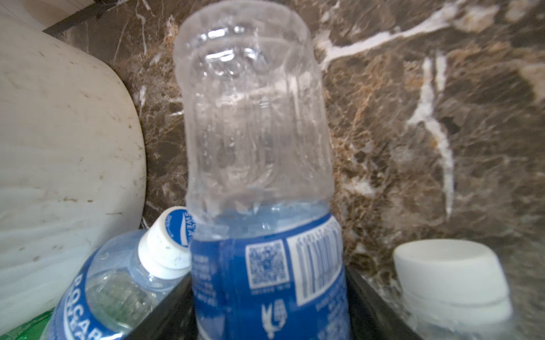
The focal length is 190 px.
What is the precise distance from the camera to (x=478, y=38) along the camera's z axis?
0.275ft

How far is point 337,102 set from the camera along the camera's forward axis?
10.6 cm

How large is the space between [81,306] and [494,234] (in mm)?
192

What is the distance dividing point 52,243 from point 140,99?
112 millimetres

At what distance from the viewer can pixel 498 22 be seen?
8.1cm

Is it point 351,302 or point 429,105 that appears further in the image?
point 429,105

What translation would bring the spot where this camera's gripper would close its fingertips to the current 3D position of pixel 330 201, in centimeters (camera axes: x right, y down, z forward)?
(3.4, -3.3, 1.3)

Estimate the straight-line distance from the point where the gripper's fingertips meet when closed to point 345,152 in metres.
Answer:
0.072

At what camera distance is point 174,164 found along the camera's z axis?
5.98 inches

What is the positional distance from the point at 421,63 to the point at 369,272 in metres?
0.102

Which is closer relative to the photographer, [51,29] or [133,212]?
[133,212]

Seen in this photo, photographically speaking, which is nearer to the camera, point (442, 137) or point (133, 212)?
point (442, 137)

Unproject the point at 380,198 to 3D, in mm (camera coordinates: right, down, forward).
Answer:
(56, 15, 99)

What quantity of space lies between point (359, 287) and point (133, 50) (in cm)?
23.0

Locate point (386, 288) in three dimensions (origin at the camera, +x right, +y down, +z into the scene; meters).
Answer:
(0.059, 0.058, 0.098)

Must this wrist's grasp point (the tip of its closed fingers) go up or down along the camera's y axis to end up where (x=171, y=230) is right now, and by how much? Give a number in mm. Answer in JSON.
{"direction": "up", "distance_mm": 21}

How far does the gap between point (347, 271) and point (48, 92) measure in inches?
7.24

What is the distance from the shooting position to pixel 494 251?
8.3cm

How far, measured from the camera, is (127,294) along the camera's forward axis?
0.305 feet

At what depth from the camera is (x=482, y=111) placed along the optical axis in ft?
0.274

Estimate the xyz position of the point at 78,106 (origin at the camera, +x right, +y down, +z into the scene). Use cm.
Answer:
(-12.6, -3.8, 12.4)

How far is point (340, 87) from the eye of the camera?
0.345 ft

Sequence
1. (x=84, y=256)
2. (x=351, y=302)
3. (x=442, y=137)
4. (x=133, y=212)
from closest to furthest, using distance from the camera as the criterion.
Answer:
(x=351, y=302) < (x=442, y=137) < (x=84, y=256) < (x=133, y=212)

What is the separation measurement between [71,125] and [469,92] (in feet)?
0.705

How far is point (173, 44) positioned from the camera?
0.493 ft

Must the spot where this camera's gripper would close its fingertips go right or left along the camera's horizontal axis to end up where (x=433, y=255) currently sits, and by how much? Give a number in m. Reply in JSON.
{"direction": "right", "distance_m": 0.062}

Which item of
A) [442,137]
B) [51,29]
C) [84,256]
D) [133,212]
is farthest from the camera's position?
[51,29]
